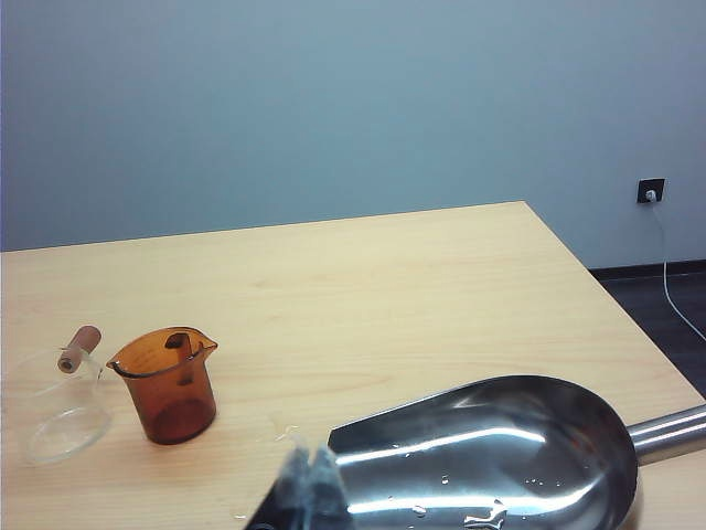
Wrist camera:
What distance separates the point at (28,324) from the camera?
=> approx. 0.53 meters
For my depth test, please say which of the point at (629,223) and the point at (111,177) is the farther object.
=> the point at (629,223)
Please estimate how far the point at (543,59) lies from the point at (278,133).
=> approx. 0.85 meters
Based on this photo, what's the distance between the point at (28,324) and the point at (65,105)?
=> approx. 1.10 meters
Depth of the point at (278,133) from the viewer?
=> approx. 1.50 meters
Depth to the point at (275,38), please.
=> approx. 1.39 meters
